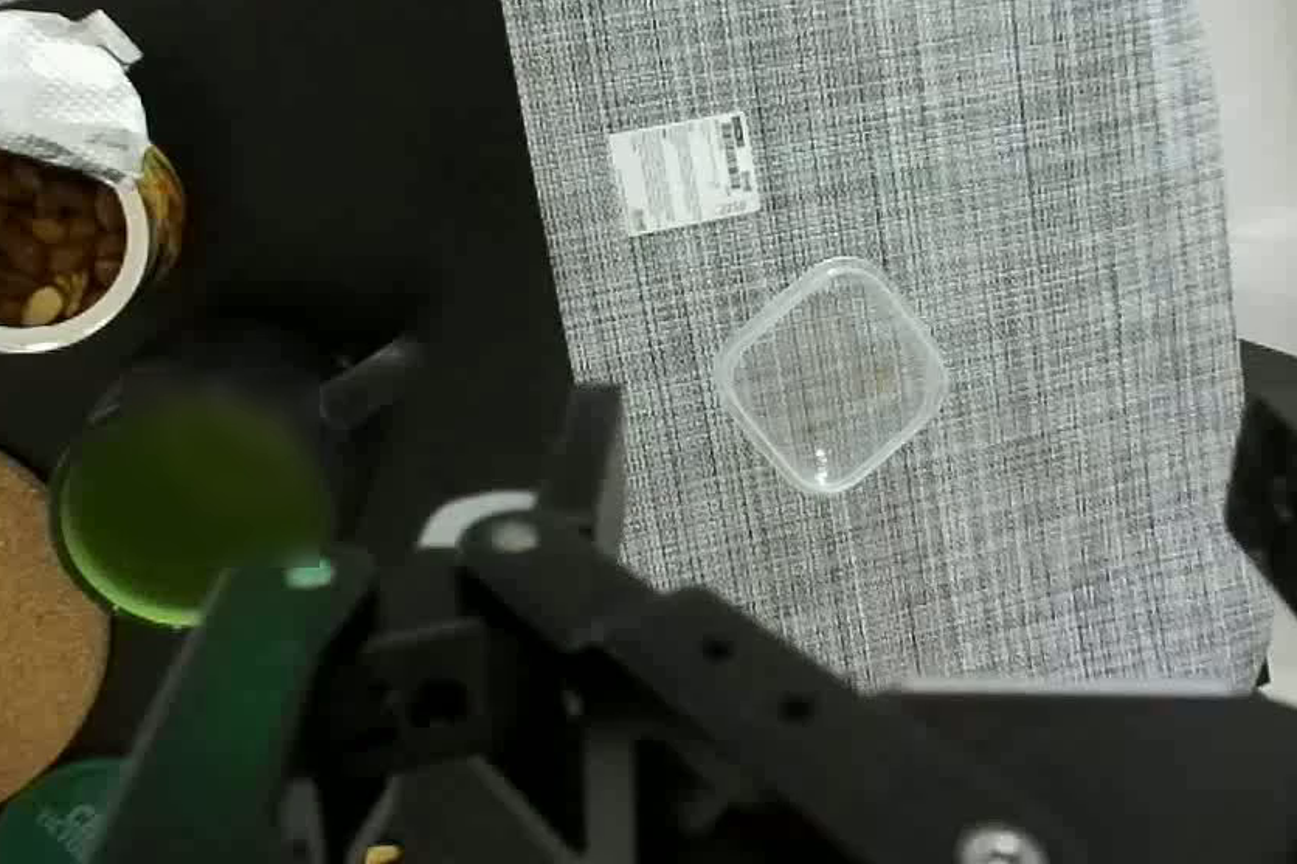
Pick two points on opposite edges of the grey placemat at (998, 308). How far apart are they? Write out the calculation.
Physical span ~ 33.6 cm
Endpoints: (572, 366), (1229, 277)
Apparent span = sqrt((1229 - 572)**2 + (366 - 277)**2) = 663 px
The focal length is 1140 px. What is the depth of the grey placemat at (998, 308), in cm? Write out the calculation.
Distance = focal length * physical span / apparent span = 1140 * 33.6 / 663 = 57.8 cm
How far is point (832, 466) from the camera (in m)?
0.532
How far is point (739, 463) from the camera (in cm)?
54.0
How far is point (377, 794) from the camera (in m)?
0.112
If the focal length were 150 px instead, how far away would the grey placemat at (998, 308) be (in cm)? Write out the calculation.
Distance = focal length * physical span / apparent span = 150 * 33.6 / 663 = 7.6 cm
